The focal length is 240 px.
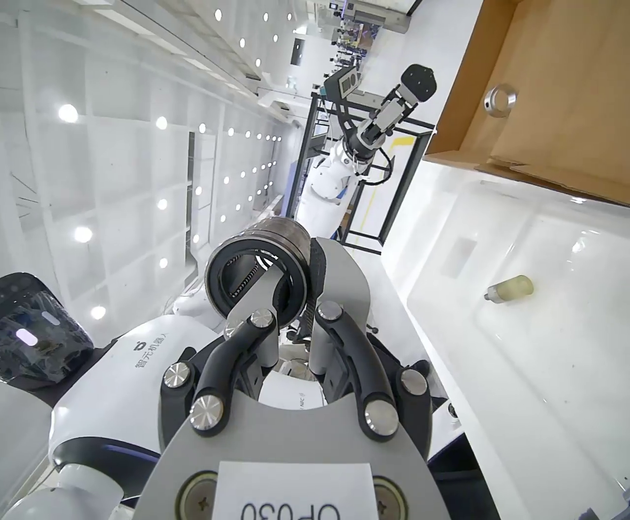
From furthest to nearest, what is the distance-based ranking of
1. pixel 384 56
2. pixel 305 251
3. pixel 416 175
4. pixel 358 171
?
1. pixel 384 56
2. pixel 416 175
3. pixel 358 171
4. pixel 305 251

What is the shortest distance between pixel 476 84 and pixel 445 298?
436 millimetres

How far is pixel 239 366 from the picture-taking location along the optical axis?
0.241 feet

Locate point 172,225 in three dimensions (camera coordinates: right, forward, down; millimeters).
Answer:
(-2123, 3956, -497)

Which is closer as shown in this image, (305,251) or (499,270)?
(305,251)

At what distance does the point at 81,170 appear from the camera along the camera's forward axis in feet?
8.071

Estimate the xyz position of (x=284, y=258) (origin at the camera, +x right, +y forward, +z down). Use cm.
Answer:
(-0.9, 11.7, 0.2)

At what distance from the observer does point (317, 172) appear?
1.645ft

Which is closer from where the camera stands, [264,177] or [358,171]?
[358,171]

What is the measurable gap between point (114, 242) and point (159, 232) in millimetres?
739

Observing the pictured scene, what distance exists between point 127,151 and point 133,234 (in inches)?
43.10

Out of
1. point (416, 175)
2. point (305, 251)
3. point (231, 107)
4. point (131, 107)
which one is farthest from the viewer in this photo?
point (231, 107)

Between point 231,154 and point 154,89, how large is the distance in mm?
2033

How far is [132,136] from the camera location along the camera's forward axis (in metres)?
2.927

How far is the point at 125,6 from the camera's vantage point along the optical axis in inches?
82.36

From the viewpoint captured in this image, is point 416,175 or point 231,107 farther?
point 231,107

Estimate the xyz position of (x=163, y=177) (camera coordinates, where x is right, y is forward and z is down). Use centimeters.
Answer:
(-205.5, 356.1, -117.0)

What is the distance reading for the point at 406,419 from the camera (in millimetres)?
60

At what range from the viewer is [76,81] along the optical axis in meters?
2.163

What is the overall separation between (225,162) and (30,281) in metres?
5.085

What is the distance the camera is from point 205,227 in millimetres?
4728

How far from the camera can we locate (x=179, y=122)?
3571mm

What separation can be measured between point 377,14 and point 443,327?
4.994 m
